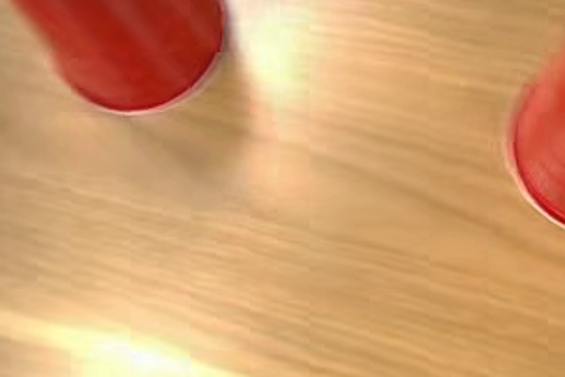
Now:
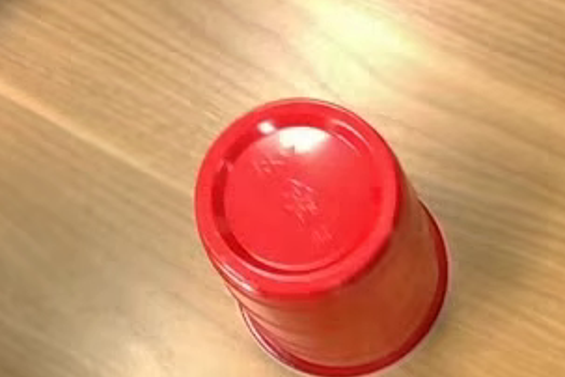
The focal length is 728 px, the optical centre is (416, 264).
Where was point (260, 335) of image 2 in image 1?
[83, 91]
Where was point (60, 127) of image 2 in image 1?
out of view
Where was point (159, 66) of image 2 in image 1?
out of view
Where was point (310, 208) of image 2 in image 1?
out of view
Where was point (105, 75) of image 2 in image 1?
out of view
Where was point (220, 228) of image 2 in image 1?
out of view
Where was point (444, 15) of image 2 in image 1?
out of view
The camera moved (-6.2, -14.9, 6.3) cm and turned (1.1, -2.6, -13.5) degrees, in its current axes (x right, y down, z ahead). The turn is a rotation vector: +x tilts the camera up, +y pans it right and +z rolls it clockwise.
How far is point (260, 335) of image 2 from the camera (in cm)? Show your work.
In image 1: (83, 91)
Lens distortion: small
With the camera's turn undone = (83, 91) rotated by (-1.1, 2.6, 13.5) degrees = (170, 41)
Shift in y = 41 - 335 = -294 px
Pixels from centre = 41 - 264 = -223 px
Depth = (focal length * move down - pixels from centre * move ahead) / shift = (728 * (-14.9) - (-223) * 6.3) / (-294) = (-10847.2 - (-1404.9)) / (-294) = -9442.3 / (-294) = 32.1 cm
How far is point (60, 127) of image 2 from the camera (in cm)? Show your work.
In image 1: out of view, so can't triangulate
Depth by eye ≈ 34.3 cm
